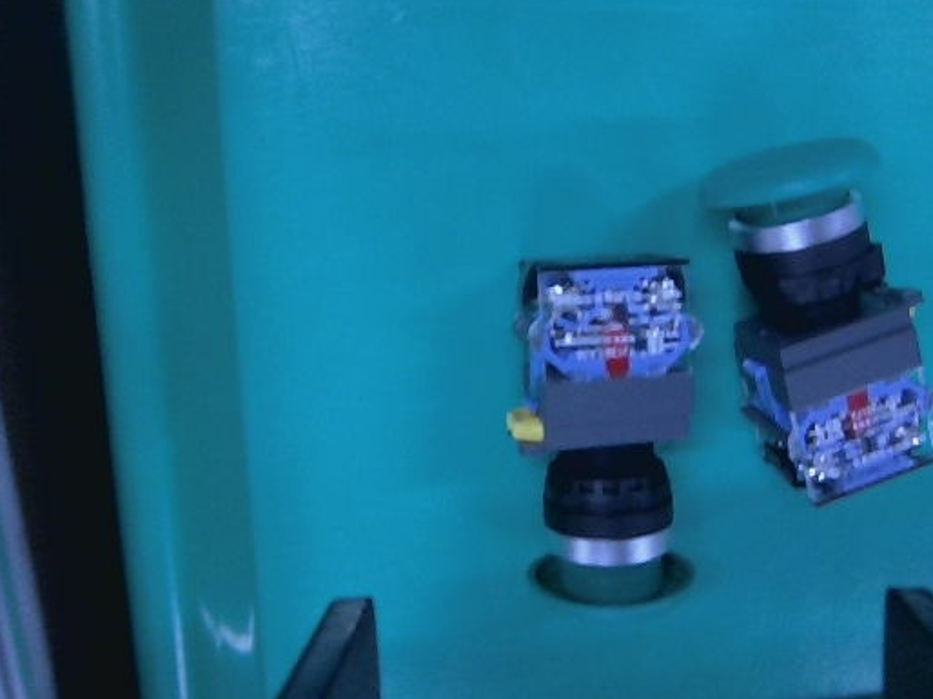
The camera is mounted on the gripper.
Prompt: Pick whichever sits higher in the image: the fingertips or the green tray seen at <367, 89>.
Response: the green tray seen at <367, 89>

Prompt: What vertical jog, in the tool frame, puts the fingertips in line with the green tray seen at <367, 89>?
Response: 10.4 centimetres up

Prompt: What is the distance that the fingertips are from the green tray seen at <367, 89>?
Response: 12.2 centimetres

